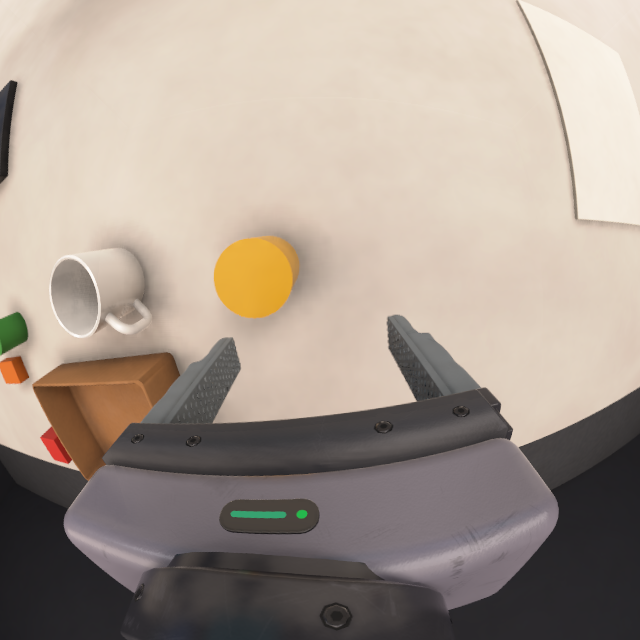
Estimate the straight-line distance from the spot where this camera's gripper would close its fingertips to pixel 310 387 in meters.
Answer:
0.173

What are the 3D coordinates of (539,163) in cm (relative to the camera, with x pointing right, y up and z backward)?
(28.4, 20.3, -25.1)

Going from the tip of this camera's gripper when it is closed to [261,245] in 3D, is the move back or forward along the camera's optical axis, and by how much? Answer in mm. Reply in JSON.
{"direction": "forward", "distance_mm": 29}

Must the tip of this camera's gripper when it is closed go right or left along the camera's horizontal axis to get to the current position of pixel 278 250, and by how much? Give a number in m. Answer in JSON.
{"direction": "left", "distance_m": 0.026}

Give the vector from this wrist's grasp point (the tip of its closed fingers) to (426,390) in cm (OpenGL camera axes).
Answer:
(4.9, -1.3, 7.8)

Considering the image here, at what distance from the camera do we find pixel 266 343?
1.069 ft

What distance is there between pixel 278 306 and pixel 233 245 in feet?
0.202

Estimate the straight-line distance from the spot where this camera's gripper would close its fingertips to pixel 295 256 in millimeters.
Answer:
119

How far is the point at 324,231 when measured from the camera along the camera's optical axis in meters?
0.287

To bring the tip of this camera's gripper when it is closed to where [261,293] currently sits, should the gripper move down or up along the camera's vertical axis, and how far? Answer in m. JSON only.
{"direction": "up", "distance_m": 0.037}

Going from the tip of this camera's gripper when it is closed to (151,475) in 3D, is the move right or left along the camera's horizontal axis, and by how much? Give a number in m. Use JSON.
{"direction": "left", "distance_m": 0.035}

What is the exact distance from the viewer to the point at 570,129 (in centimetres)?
22.1

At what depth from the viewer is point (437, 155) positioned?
25.8cm

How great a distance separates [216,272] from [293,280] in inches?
2.53

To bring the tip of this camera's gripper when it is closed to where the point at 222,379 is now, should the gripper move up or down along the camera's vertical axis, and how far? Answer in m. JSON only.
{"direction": "down", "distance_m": 0.019}

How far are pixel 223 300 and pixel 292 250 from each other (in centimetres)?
8.8

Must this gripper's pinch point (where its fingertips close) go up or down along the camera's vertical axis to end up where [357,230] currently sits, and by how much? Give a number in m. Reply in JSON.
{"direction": "up", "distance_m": 0.109}

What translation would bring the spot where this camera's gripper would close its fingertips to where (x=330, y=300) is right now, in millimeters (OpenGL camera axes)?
(17, 37, -125)

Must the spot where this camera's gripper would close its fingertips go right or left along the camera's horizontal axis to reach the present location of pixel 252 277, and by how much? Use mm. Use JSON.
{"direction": "left", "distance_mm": 48}

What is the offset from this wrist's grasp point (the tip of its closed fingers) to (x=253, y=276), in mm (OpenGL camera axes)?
(-47, 50, -36)
